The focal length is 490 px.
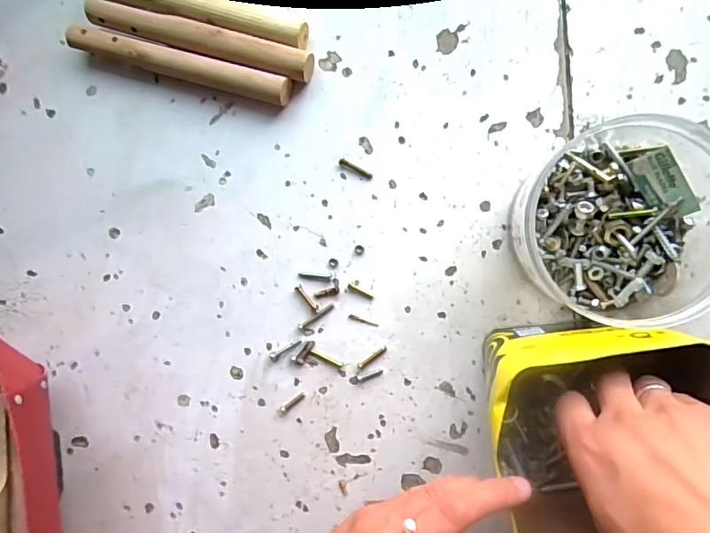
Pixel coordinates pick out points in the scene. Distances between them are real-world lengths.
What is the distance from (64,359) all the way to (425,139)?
342 mm

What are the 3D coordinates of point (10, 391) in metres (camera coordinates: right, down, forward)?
(-0.214, 0.078, 0.306)

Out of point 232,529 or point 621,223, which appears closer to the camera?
point 621,223

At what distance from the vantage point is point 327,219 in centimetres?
37.3

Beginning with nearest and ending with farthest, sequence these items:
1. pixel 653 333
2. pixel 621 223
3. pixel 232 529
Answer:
1. pixel 653 333
2. pixel 621 223
3. pixel 232 529

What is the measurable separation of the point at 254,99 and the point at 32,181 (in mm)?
204

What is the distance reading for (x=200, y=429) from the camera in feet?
1.297

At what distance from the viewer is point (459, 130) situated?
0.356m

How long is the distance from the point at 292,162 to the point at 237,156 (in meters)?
0.044

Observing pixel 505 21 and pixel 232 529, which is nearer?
pixel 505 21

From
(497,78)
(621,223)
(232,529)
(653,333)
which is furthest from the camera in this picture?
(232,529)

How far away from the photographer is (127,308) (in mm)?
402

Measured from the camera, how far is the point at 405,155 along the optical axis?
36.3 centimetres

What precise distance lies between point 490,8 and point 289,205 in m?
0.201

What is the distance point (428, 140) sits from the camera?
0.359 metres

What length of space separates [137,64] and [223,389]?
26.0cm

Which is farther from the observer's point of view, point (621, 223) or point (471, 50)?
point (471, 50)

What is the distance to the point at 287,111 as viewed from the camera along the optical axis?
37.1 centimetres

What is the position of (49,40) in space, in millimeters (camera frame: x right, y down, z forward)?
(-246, -182, 397)

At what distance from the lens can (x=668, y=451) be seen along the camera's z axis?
0.735 feet

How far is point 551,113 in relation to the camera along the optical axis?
0.347m

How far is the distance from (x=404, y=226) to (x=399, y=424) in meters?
0.149

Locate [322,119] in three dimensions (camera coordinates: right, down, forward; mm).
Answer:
(-24, -110, 370)
